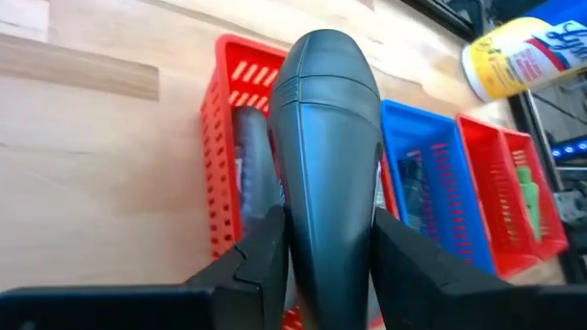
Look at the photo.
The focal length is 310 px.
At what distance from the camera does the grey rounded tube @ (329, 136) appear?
8.9 cm
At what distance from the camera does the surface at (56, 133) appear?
15.1 cm
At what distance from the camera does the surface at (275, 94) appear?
10.0 cm
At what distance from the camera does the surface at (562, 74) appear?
43.0 cm
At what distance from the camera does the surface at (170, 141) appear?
18.4 cm
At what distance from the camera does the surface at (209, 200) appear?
18.4 cm
